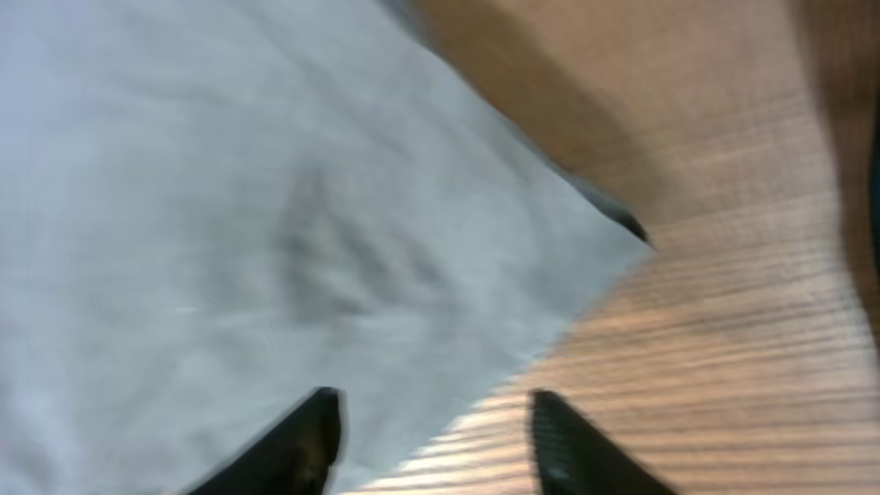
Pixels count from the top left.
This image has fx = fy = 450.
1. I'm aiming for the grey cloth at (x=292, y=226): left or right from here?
My answer: left.
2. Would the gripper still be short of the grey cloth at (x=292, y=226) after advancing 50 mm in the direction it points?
Yep.
